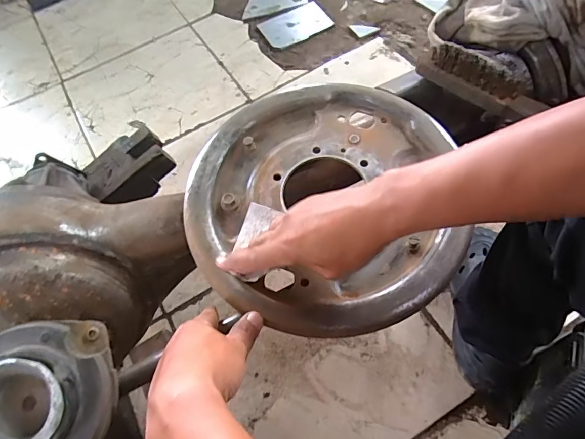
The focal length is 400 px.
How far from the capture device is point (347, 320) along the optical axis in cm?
36.8

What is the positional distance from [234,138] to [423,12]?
85.4 cm

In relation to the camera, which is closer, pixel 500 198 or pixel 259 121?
pixel 500 198

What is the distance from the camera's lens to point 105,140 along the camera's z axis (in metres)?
0.94

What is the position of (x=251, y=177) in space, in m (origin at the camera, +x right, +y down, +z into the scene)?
(-0.047, -0.048, 0.458)

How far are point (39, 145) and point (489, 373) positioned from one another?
1055 mm

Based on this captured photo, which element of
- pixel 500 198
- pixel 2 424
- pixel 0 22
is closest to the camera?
pixel 500 198

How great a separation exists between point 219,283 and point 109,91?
841mm

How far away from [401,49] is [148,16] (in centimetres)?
71.5

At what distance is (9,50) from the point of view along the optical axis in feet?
3.66

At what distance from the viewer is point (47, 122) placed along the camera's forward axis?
1.00 m

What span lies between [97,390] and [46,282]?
0.11 m

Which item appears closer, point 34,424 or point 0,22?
point 34,424

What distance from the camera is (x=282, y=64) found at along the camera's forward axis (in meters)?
1.04

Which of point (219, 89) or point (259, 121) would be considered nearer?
point (259, 121)

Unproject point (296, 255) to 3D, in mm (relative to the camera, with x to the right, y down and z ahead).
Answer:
(4, 30, 329)

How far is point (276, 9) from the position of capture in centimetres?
113.9

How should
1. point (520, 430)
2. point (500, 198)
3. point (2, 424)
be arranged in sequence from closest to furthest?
1. point (500, 198)
2. point (2, 424)
3. point (520, 430)

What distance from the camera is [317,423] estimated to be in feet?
2.10

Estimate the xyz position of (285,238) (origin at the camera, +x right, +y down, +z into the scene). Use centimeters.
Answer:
(-0.6, 1.6, 33.0)

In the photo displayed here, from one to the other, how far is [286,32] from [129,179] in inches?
26.11

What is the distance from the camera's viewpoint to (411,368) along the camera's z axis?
67.2cm

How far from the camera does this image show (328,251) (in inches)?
12.74
